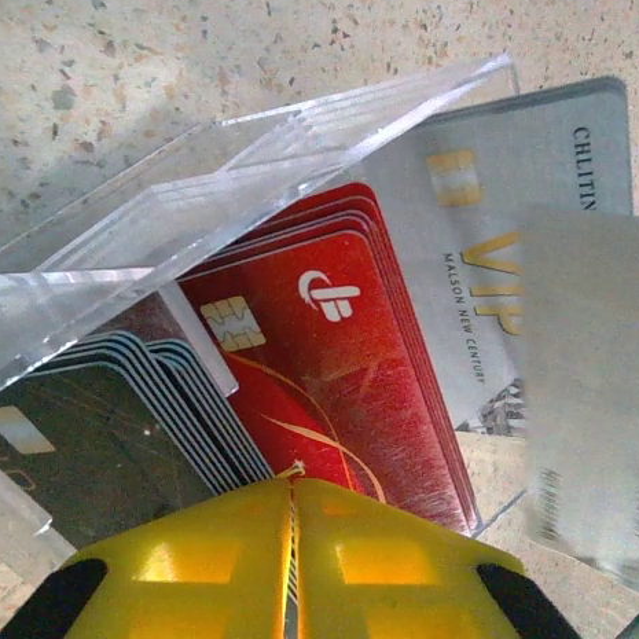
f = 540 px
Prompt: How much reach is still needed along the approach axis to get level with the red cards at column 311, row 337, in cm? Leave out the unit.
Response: 1.1

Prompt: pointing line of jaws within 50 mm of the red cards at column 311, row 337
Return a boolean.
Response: true

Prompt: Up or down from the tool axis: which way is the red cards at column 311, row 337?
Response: up

